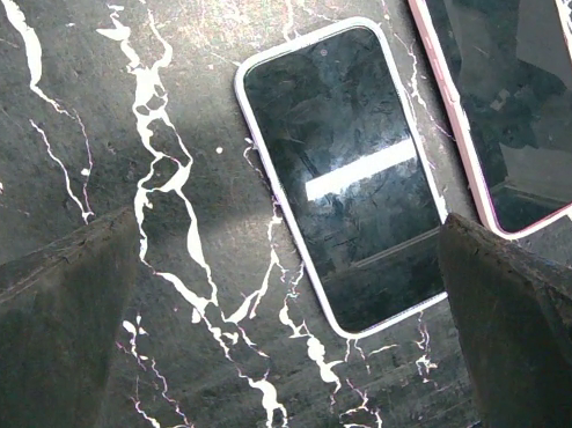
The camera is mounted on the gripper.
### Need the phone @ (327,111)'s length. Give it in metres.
Roughly 0.152 metres at its longest.

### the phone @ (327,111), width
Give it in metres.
It's about 0.076 metres across.

